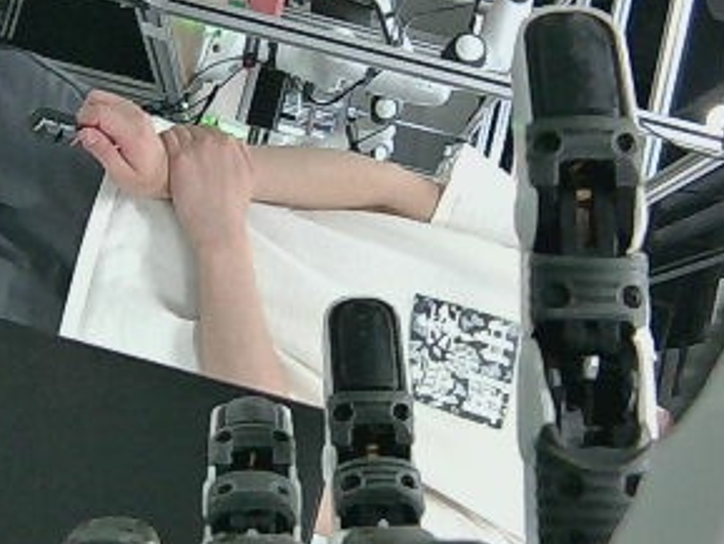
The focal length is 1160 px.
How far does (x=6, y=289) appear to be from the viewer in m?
1.20

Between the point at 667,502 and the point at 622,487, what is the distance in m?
0.09

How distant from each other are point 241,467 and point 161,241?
0.94 meters

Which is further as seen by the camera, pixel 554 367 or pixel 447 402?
pixel 447 402

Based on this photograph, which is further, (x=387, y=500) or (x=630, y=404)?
(x=387, y=500)

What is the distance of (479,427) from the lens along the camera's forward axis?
3.935ft

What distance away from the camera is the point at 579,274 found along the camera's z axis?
0.580 feet

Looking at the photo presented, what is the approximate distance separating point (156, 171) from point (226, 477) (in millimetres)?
930

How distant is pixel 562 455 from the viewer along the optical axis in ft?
0.58

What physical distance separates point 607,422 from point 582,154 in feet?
0.13

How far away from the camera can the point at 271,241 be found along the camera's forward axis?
1.16m

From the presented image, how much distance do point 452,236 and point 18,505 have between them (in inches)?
28.35

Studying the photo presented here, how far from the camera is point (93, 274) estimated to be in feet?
3.71

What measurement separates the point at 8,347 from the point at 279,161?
2.061 feet

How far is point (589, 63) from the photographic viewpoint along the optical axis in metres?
0.18

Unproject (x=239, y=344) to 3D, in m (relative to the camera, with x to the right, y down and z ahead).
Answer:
(-0.117, 0.069, 1.106)

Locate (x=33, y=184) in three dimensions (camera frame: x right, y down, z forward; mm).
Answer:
(-339, -91, 1183)

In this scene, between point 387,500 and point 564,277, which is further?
point 387,500

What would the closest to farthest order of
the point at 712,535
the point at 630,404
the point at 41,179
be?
the point at 712,535
the point at 630,404
the point at 41,179

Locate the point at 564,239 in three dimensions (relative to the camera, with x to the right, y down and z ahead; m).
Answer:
(0.031, -0.005, 0.178)

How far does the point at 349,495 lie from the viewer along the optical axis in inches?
9.08

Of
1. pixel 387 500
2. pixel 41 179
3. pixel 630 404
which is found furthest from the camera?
pixel 41 179

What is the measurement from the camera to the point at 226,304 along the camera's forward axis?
43.70 inches
